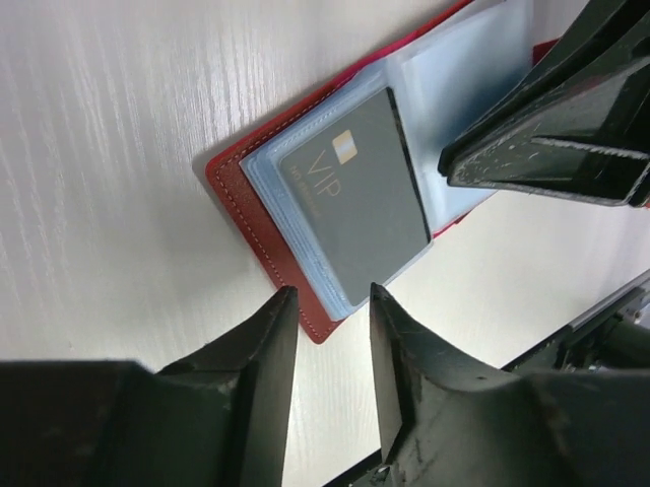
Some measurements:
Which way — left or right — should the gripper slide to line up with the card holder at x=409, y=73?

right

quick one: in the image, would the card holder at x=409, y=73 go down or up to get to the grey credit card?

down

